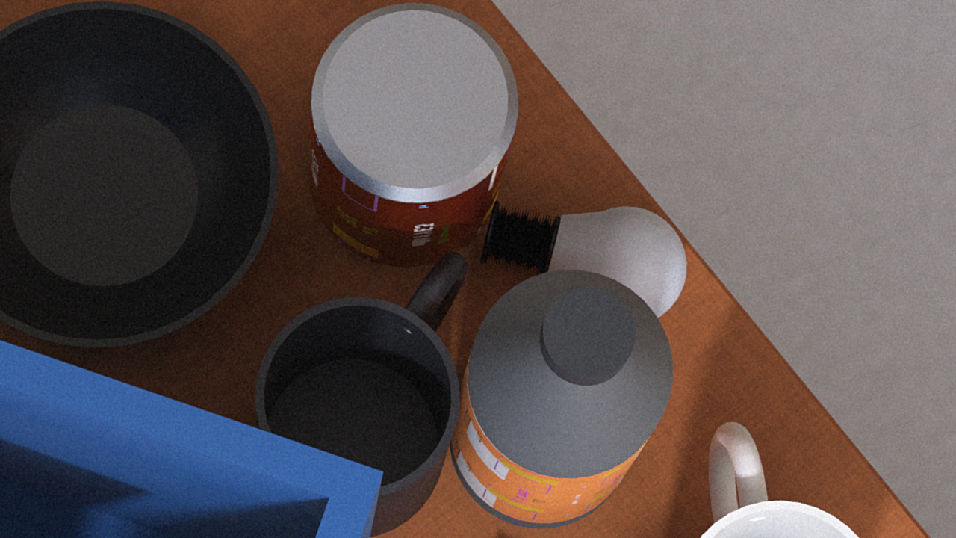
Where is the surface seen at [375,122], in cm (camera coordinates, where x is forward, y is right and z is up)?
(112.8, -3.6, 5.2)

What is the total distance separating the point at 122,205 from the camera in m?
1.224

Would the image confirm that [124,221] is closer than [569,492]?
No

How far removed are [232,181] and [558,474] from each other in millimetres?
205

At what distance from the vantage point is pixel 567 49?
6.397ft

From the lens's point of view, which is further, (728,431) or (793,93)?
(793,93)

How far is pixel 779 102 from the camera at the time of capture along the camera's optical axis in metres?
1.951

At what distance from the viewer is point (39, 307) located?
1.197 m

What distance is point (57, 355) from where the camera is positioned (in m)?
1.213

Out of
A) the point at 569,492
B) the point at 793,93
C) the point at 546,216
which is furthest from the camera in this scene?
the point at 793,93

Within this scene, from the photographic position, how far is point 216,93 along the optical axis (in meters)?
1.217

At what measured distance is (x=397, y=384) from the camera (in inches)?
47.83

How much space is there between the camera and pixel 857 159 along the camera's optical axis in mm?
1945

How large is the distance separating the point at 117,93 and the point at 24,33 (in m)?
0.046

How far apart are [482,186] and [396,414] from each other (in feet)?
0.379

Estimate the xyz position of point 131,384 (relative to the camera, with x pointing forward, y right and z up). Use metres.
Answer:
(1.213, -0.132, -0.044)

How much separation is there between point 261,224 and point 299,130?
0.205ft
